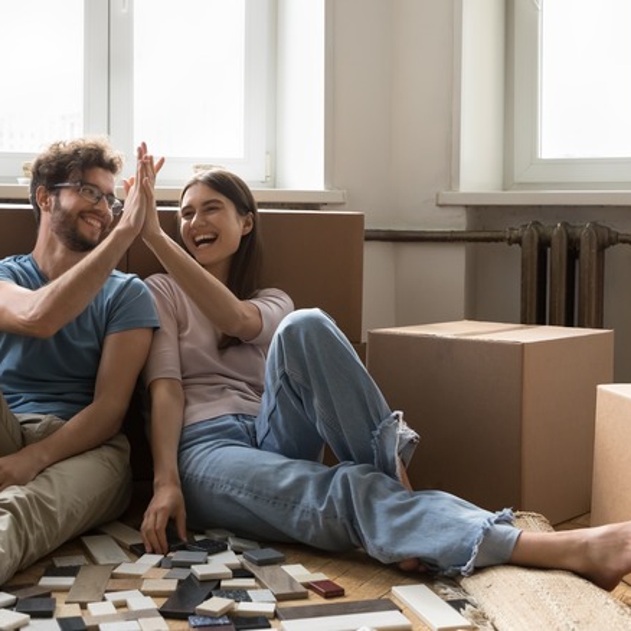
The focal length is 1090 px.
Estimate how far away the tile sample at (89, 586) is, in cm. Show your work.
Edges: (66, 602), (112, 568)
Real span ≈ 9.8 cm
Span in the image = √((112 − 66)² + (602 − 568)²) = 57 px
Distance from the camera = focal length × real span ÷ span in the image = 1090 × 9.8 ÷ 57 = 187.4 cm
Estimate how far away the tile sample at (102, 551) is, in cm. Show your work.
Edges: (80, 538), (129, 560)
Real span ≈ 10.1 cm
Span in the image = √((129 − 80)² + (560 − 538)²) = 54 px
Distance from the camera = focal length × real span ÷ span in the image = 1090 × 10.1 ÷ 54 = 203.9 cm
